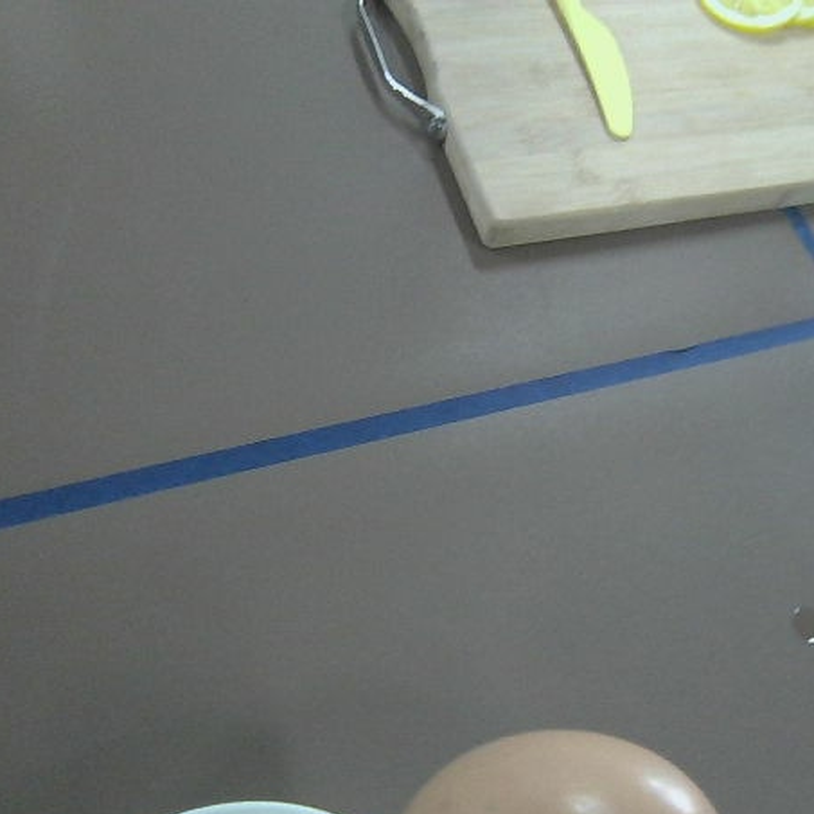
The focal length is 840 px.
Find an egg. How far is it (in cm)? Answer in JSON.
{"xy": [541, 795], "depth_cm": 14.6}
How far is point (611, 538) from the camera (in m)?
0.312
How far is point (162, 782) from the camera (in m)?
0.243
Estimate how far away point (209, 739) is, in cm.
25.1
